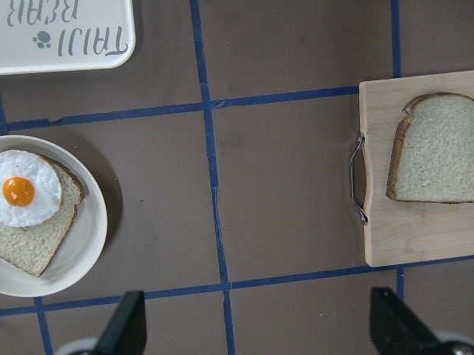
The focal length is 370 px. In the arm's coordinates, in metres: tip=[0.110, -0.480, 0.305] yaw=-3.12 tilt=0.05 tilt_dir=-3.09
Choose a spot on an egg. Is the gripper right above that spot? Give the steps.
Egg: at (21, 187)
Spot straight below the gripper: (225, 183)
Gap right in the picture ≈ -0.237 m
Gap up in the picture ≈ 0.006 m
Picture right, in the arm's axes = (cos(yaw), sin(yaw)) = (cos(-3.12), sin(-3.12)) = (-1.000, -0.022)
Picture up, in the arm's axes = (-sin(yaw), cos(yaw)) = (0.022, -1.000)
Move = gap right × picture right + gap up × picture up = -0.237 × (-1.000, -0.022) + 0.006 × (0.022, -1.000) = (0.237, -0.001) m
New position = tip + move = (0.110, -0.480) + (0.237, -0.001) = (0.347, -0.481) m
Distance to move = √(0.237² + (-0.001)²) = 0.237 m
Lined up (within 0.02 m)? 0.237 ≥ 0.02, so no
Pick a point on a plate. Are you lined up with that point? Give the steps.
Plate: at (76, 255)
Spot straight below the gripper: (225, 183)
Gap right in the picture ≈ -0.189 m
Gap up in the picture ≈ -0.087 m
Picture right, in the arm's axes = (cos(yaw), sin(yaw)) = (cos(-3.12), sin(-3.12)) = (-1.000, -0.022)
Picture up, in the arm's axes = (-sin(yaw), cos(yaw)) = (0.022, -1.000)
Move = gap right × picture right + gap up × picture up = -0.189 × (-1.000, -0.022) + (-0.087) × (0.022, -1.000) = (0.187, 0.091) m
New position = tip + move = (0.110, -0.480) + (0.187, 0.091) = (0.297, -0.389) m
Distance to move = √(0.187² + 0.091²) = 0.208 m
Lined up (within 0.02 m)? 0.208 ≥ 0.02, so no
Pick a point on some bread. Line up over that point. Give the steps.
Bread: at (437, 139)
Spot straight below the gripper: (225, 183)
Gap right in the picture ≈ 0.256 m
Gap up in the picture ≈ 0.050 m
Picture right, in the arm's axes = (cos(yaw), sin(yaw)) = (cos(-3.12), sin(-3.12)) = (-1.000, -0.022)
Picture up, in the arm's axes = (-sin(yaw), cos(yaw)) = (0.022, -1.000)
Move = gap right × picture right + gap up × picture up = 0.256 × (-1.000, -0.022) + 0.050 × (0.022, -1.000) = (-0.255, -0.056) m
New position = tip + move = (0.110, -0.480) + (-0.255, -0.056) = (-0.145, -0.536) m
Distance to move = √((-0.255)² + (-0.056)²) = 0.261 m
Lined up already (within 0.02 m)? 0.261 ≥ 0.02, so no
